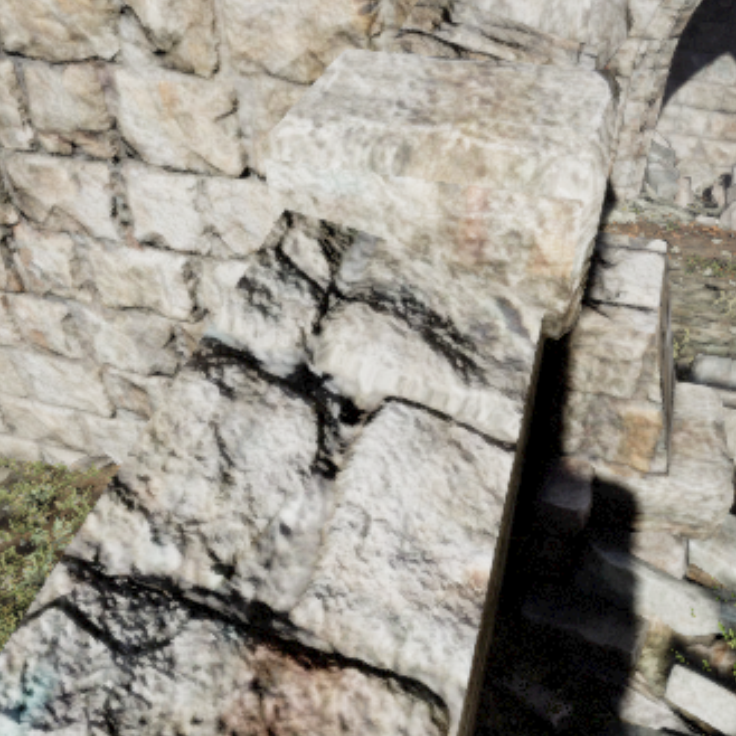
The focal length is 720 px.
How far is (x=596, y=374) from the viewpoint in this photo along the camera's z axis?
343 cm

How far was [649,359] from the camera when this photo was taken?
3287 mm

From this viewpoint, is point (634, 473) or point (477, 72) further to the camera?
point (634, 473)

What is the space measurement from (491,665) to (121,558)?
3.35m

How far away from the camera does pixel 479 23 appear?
93.8 inches

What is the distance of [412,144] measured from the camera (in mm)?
1535

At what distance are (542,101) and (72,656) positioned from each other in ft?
4.87

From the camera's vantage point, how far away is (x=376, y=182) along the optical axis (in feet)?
5.06

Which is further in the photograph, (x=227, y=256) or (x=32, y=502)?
(x=32, y=502)

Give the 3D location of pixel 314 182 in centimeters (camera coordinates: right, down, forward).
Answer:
(-12, -42, 159)

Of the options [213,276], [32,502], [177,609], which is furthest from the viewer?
[32,502]

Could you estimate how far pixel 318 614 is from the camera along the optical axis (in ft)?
3.68

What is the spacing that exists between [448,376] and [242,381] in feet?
1.34

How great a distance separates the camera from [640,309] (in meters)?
3.30

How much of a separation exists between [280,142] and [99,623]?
104 cm

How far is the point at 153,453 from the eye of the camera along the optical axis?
124 centimetres

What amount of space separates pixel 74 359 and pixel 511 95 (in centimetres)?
357

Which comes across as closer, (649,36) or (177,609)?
(177,609)

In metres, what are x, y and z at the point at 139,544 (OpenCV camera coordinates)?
(-0.36, 0.27, 1.14)

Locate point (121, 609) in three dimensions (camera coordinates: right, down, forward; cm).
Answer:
(-36, 35, 108)

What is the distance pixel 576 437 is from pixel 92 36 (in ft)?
9.76

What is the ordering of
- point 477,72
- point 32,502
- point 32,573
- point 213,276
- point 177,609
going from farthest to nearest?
1. point 32,502
2. point 32,573
3. point 213,276
4. point 477,72
5. point 177,609

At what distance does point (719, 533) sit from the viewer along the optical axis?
13.2 feet
